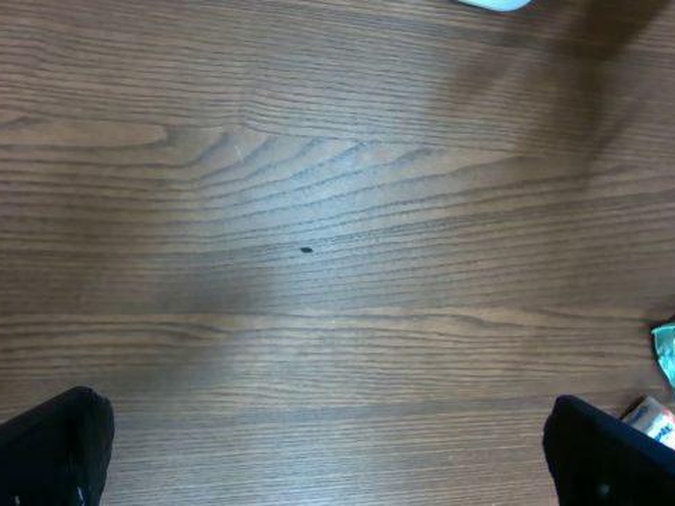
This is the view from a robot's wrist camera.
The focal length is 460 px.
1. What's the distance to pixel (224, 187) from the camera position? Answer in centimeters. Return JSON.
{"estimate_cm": 30.4}
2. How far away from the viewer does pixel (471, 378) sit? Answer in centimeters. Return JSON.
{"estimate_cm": 35.9}
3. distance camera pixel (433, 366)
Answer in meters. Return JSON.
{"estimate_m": 0.350}
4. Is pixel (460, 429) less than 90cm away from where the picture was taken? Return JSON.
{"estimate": true}
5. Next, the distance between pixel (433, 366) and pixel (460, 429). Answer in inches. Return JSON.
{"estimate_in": 2.3}
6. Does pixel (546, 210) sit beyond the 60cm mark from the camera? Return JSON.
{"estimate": false}
